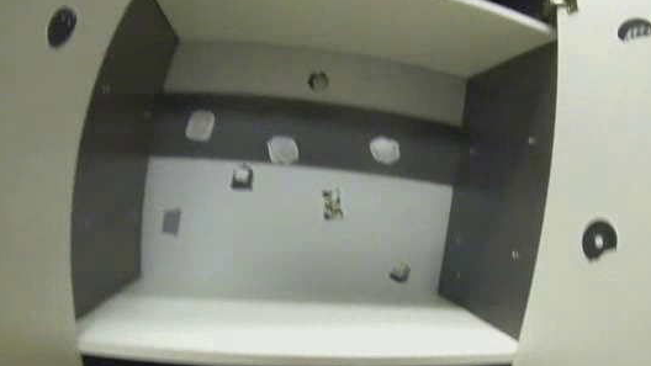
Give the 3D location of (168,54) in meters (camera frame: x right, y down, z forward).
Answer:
(-0.243, -0.238, 0.551)

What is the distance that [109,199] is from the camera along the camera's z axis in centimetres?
42.1

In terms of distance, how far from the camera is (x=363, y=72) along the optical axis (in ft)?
2.015

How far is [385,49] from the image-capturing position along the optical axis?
59.3 centimetres

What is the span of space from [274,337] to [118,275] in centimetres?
25.4

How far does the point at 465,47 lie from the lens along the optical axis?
1.726 ft

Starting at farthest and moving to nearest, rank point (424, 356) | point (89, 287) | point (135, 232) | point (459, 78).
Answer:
point (459, 78), point (135, 232), point (89, 287), point (424, 356)

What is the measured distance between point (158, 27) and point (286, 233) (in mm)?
396

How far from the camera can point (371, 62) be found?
61.7 cm

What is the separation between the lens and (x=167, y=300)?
1.427 ft

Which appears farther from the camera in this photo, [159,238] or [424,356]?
[159,238]

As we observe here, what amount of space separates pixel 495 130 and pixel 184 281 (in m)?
0.518

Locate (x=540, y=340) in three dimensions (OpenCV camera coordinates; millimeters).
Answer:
(202, 160, 301)

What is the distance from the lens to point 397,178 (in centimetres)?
61.0

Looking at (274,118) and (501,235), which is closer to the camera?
(501,235)

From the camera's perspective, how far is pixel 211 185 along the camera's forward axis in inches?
22.60

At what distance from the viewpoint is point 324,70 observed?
60.6 cm

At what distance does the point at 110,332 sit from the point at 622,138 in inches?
19.80

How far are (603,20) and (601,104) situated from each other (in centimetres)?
12.2

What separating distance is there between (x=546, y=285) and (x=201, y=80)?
562mm

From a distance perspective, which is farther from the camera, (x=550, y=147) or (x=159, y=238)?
(x=159, y=238)

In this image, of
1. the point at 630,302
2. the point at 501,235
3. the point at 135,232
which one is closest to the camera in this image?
the point at 630,302

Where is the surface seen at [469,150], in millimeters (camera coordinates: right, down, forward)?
(218, -65, 589)
